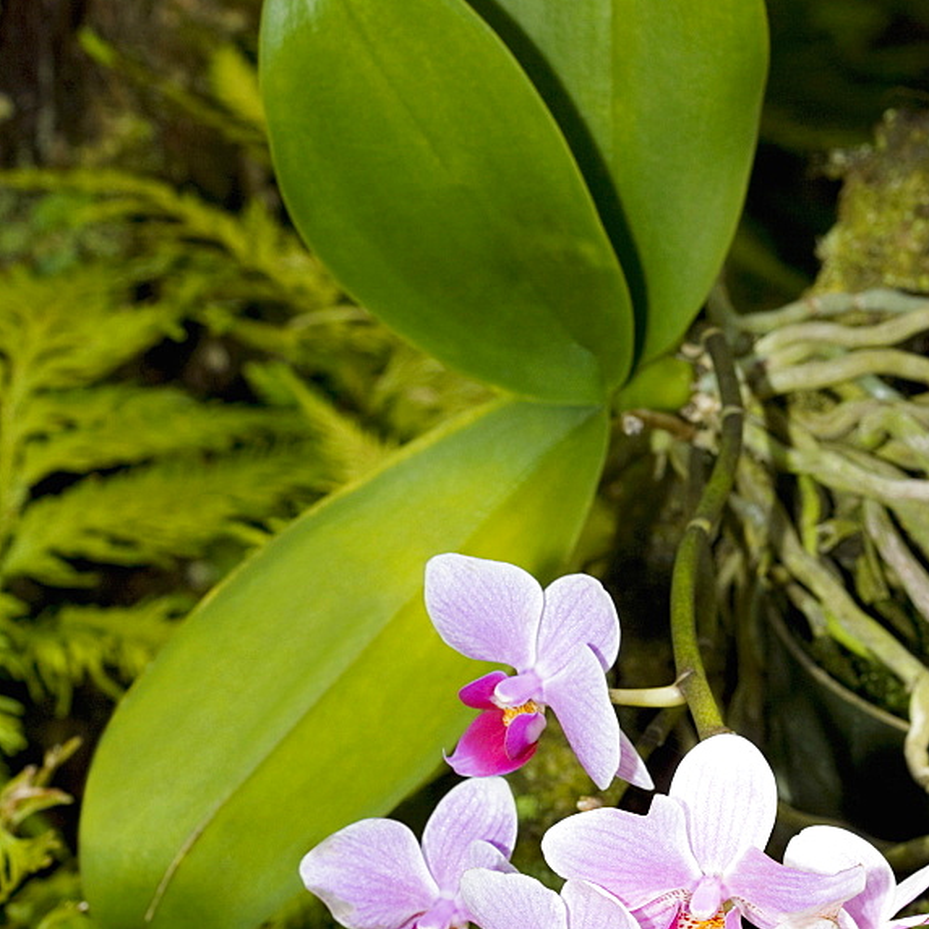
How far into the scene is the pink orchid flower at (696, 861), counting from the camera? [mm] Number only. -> 314
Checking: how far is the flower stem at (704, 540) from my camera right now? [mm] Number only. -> 392
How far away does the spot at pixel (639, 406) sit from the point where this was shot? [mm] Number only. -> 464
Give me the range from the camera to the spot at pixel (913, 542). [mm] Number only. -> 460
